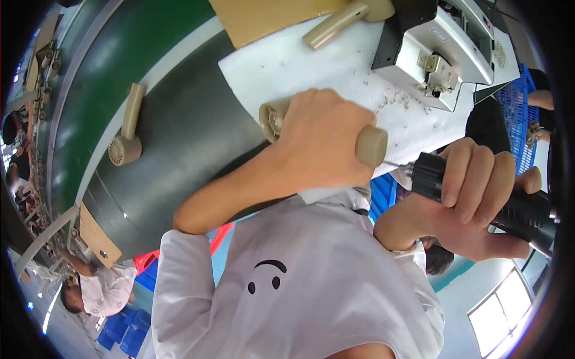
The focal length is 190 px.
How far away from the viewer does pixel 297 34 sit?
0.681ft

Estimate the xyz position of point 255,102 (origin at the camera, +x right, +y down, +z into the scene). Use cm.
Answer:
(-3.8, -10.6, 25.2)

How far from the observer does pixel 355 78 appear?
0.749 ft

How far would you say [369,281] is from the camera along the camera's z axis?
194 mm

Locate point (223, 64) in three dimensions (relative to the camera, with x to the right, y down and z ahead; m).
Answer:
(-0.085, -0.165, 0.228)

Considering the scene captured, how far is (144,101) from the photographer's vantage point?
25.7 cm

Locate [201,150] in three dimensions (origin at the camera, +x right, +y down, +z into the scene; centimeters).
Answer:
(-13.4, -4.2, 28.9)

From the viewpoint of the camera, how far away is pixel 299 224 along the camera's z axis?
29.1cm

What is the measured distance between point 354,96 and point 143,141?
389mm

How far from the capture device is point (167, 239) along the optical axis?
22.2 cm

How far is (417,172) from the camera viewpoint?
108 millimetres

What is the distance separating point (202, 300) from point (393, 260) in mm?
285

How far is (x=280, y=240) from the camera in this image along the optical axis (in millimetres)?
262

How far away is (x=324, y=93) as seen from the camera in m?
0.135
